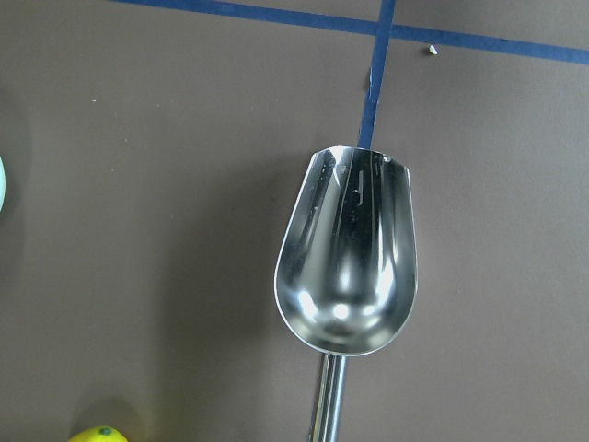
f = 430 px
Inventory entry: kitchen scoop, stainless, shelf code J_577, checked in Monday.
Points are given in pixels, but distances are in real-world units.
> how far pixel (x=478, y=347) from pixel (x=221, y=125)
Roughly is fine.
0.26 m
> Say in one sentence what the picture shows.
A shiny metal scoop lies on a brownish-grey surface with blue lines, with part of a yellow object at the bottom edge and part of a pale object at the left edge.
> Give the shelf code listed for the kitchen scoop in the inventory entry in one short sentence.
The shelf code is J_577.
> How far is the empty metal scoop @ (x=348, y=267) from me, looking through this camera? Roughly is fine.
0.30 m
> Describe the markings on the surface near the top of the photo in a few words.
Crossing blue lines
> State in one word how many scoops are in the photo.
One
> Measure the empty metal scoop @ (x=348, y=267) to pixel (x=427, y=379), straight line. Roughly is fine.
0.11 m
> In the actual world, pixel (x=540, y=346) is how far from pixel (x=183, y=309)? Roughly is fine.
0.28 m
